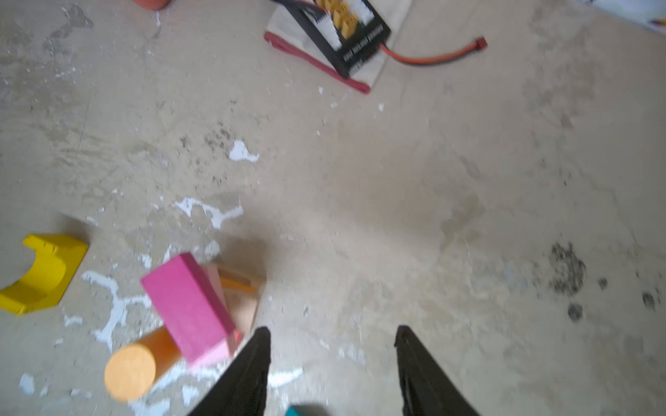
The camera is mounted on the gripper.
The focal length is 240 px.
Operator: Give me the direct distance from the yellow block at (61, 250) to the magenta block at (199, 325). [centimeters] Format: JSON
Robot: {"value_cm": 16.6}
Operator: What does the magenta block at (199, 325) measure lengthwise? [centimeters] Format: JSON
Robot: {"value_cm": 7.0}
